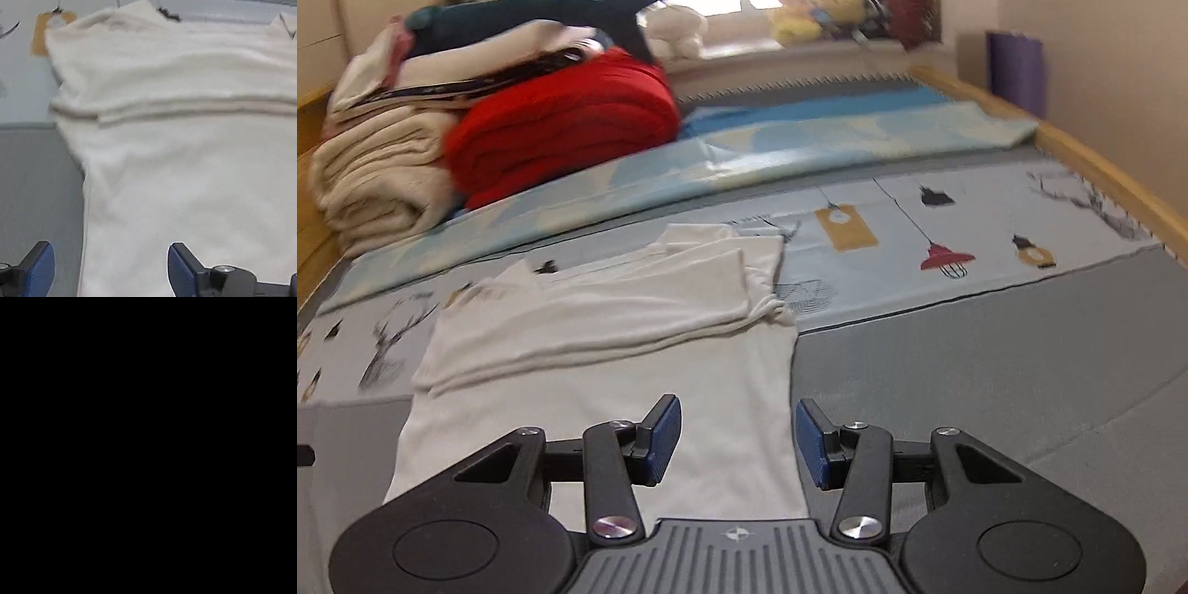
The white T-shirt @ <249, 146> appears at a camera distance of 404mm.
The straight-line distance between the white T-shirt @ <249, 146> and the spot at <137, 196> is 143mm.
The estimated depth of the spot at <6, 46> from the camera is 486mm.
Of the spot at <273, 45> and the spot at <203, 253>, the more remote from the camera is the spot at <273, 45>.
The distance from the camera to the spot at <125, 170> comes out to 368mm.
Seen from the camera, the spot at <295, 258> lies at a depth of 320mm.
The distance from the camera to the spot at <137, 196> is 349mm.
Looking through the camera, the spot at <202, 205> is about 349mm away.
